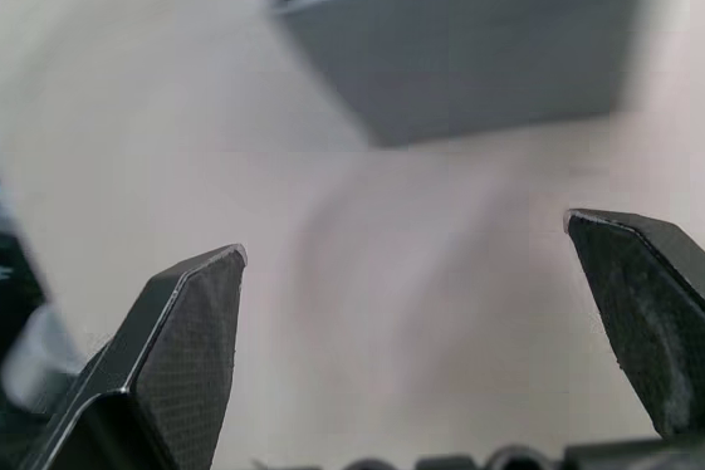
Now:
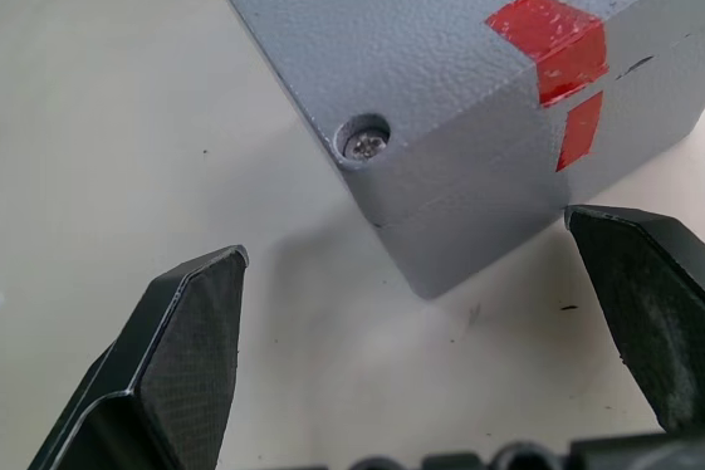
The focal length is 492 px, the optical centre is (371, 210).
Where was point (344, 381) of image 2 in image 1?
[404, 291]
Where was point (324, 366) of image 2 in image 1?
[384, 285]
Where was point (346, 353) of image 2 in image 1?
[399, 270]
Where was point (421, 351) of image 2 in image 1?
[459, 249]
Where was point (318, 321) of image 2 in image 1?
[368, 253]
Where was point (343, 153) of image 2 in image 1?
moved
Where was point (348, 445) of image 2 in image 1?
[423, 337]
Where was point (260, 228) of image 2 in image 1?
[295, 196]
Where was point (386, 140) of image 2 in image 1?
moved
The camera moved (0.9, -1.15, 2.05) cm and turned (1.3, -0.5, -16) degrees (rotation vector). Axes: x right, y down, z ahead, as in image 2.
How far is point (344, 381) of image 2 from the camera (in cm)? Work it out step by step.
In image 1: (404, 291)
Lens distortion: small
With the camera's turn undone = (404, 291) rotated by (-1.3, 0.5, 16) degrees = (383, 309)
Parallax in y = 309 - 381 = -72 px
Pixels from centre = 309 - 210 = 99 px
Depth = (focal length * move down - pixels from centre * move ahead) / parallax = (492 * (-1.15) - 99 * 2.05) / (-72) = (-565.8 - 202.95) / (-72) = -768.75 / (-72) = 10.7 cm
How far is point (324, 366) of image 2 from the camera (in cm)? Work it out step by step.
In image 1: (384, 285)
Lens distortion: small
With the camera's turn undone = (384, 285) rotated by (-1.3, 0.5, 16) degrees = (365, 298)
Parallax in y = 298 - 366 = -68 px
Pixels from centre = 298 - 210 = 88 px
Depth = (focal length * move down - pixels from centre * move ahead) / parallax = (492 * (-1.15) - 88 * 2.05) / (-68) = (-565.8 - 180.4) / (-68) = -746.2 / (-68) = 11.0 cm
